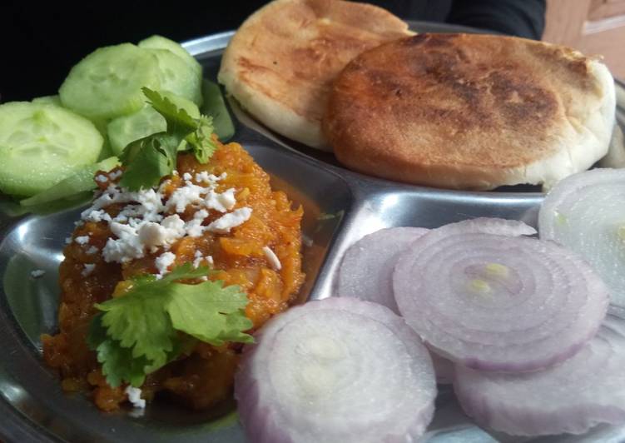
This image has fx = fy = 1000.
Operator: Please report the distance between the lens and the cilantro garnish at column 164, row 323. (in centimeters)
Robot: 24.8 centimeters.
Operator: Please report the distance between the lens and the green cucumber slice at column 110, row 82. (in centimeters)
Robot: 34.9 centimeters.
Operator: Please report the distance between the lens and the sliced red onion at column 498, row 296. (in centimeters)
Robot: 26.3 centimeters.
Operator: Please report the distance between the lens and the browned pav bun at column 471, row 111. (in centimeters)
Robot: 33.7 centimeters.
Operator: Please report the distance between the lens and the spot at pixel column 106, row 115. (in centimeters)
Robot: 34.3 centimeters.
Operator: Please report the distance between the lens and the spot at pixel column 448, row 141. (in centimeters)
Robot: 32.7 centimeters.
